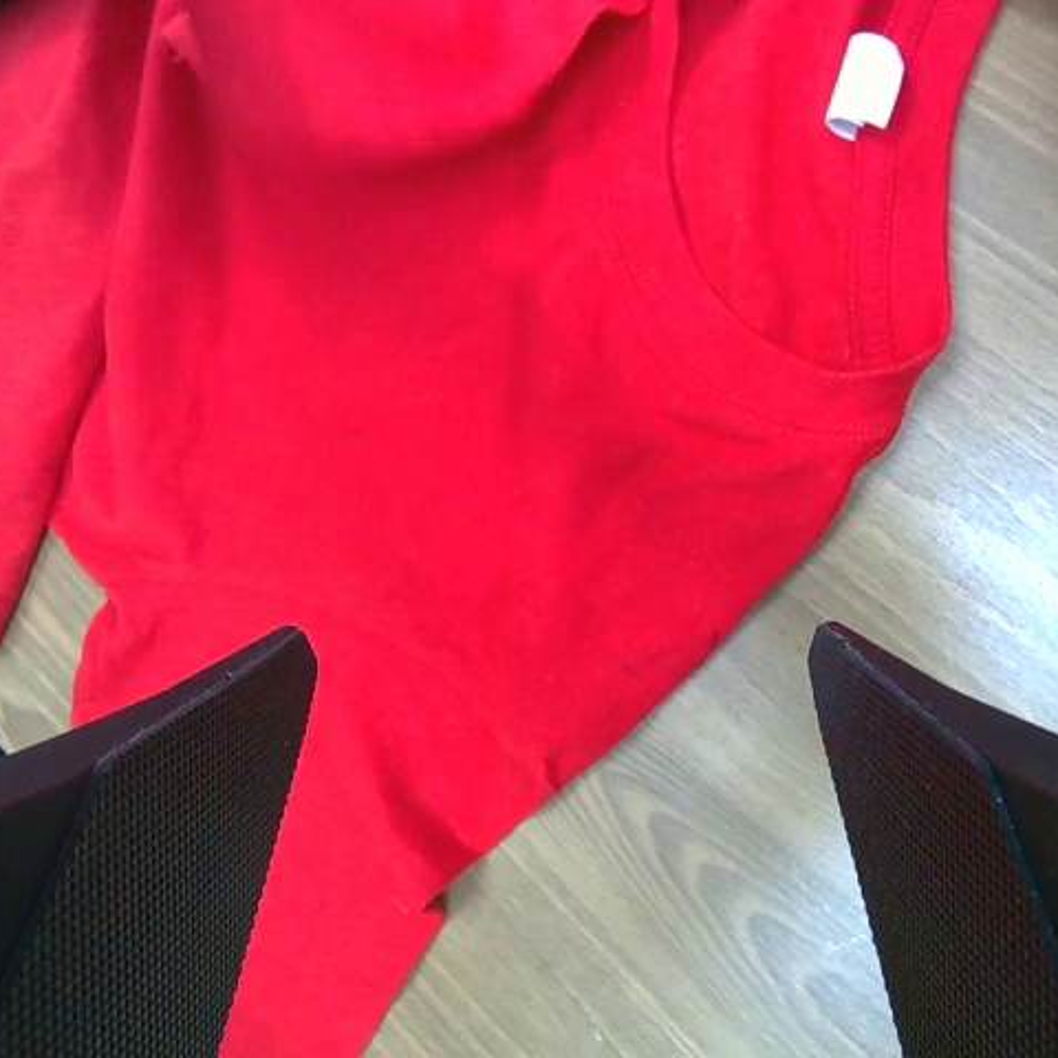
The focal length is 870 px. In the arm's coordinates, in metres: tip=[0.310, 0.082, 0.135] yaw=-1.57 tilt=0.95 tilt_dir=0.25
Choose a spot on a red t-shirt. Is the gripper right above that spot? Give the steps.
Red t-shirt: at (459, 340)
Spot straight below the gripper: (697, 610)
Offset right in the image ≈ -0.079 m
Offset up in the image ≈ 0.089 m
Image right, in the arm's axes = (cos(yaw), sin(yaw)) = (cos(-1.57), sin(-1.57)) = (0.001, -1.000)
Image up, in the arm's axes = (-sin(yaw), cos(yaw)) = (1.000, 0.001)
Move = offset right × image right + offset up × image up = -0.079 × (0.001, -1.000) + 0.089 × (1.000, 0.001) = (0.089, 0.079) m
New position = tip + move = (0.310, 0.082) + (0.089, 0.079) = (0.399, 0.161) m
Length of the move = √(0.089² + 0.079²) = 0.119 m
Lined up (within 0.02 m)? 0.119 ≥ 0.02, so no
